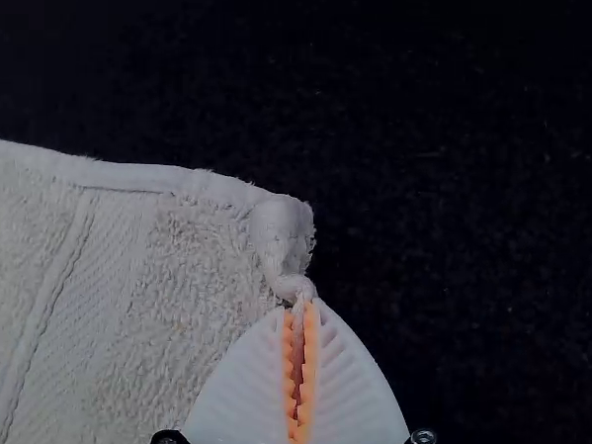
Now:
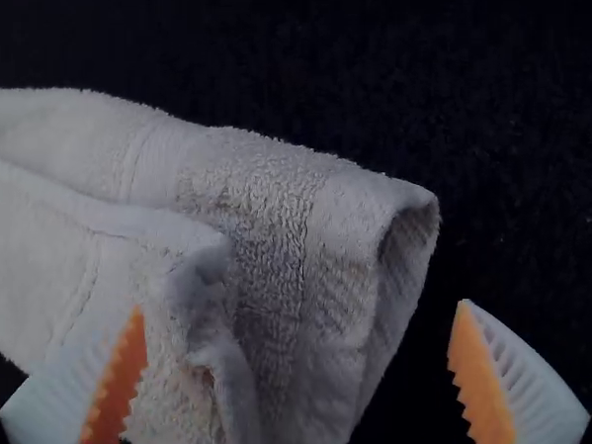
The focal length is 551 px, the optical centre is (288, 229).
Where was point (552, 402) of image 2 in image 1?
on the gripper
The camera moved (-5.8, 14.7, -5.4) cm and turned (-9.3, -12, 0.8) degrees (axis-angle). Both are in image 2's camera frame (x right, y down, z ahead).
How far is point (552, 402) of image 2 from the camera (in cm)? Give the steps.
Match in image 1: it moves with the camera, so can't triangulate
Depth by eye ≈ 8.7 cm
